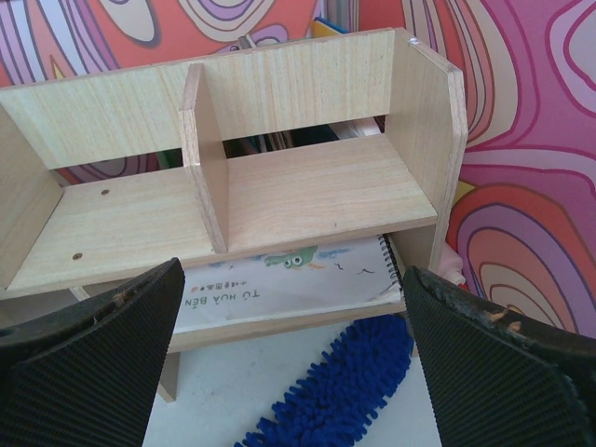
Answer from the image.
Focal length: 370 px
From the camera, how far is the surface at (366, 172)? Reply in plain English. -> The distance between the lens and the surface at (366, 172) is 367 millimetres.
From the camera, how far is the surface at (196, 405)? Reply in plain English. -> The distance between the lens and the surface at (196, 405) is 465 millimetres.
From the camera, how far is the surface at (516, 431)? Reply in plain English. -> The distance between the lens and the surface at (516, 431) is 76 millimetres.
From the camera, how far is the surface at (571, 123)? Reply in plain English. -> The distance between the lens and the surface at (571, 123) is 307 millimetres.
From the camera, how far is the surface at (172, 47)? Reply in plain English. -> The distance between the lens and the surface at (172, 47) is 614 millimetres.
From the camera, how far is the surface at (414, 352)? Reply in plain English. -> The distance between the lens and the surface at (414, 352) is 485 millimetres.
